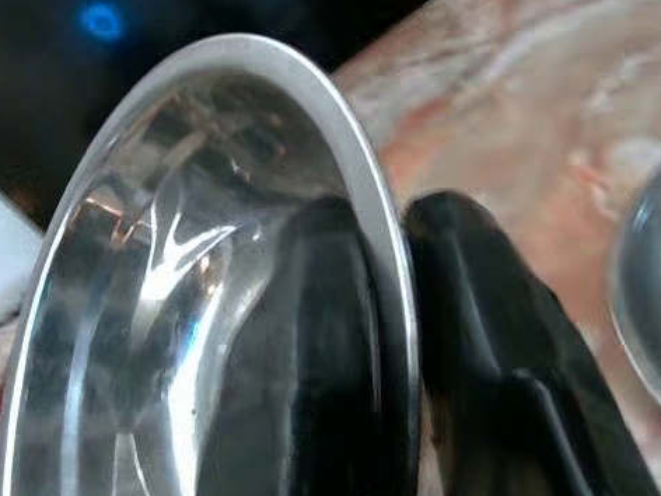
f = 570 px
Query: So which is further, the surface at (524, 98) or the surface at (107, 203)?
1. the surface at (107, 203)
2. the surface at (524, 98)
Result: 2
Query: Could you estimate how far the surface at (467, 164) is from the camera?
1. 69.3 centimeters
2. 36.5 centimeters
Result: 2
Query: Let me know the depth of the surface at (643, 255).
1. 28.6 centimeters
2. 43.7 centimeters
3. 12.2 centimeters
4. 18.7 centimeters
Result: 4
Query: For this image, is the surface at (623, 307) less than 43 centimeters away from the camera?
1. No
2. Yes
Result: 2
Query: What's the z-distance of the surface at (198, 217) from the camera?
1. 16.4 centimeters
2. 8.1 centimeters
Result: 1
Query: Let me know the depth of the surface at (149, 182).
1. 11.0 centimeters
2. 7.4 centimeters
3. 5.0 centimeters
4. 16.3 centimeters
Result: 4
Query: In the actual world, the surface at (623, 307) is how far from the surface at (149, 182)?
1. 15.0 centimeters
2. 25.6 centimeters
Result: 1
